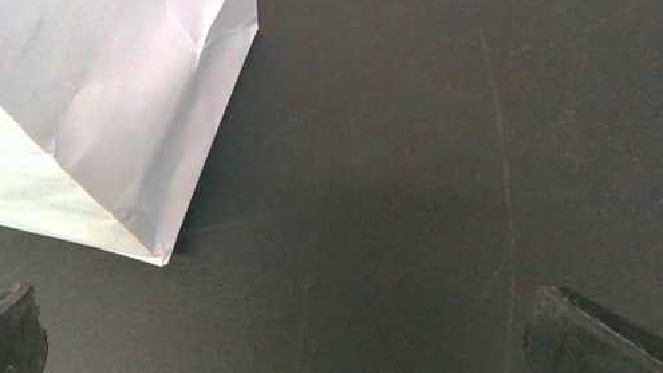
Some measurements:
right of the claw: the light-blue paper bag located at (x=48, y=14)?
no
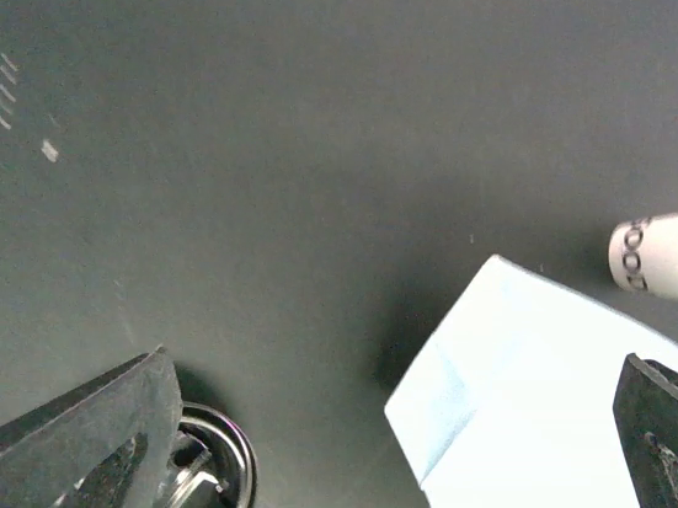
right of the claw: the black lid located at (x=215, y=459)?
no
